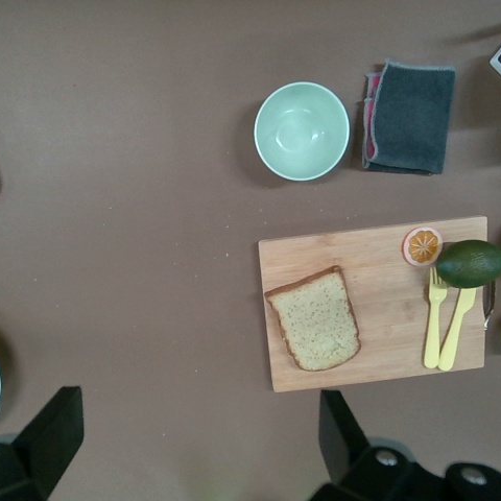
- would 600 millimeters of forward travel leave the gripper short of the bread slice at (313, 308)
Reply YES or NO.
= NO
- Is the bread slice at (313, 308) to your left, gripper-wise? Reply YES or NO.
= NO
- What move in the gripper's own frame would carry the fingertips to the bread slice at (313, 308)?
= right by 131 millimeters / down by 67 millimeters / forward by 401 millimeters
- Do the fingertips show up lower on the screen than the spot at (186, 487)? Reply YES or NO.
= NO
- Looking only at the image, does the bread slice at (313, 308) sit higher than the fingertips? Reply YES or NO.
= YES
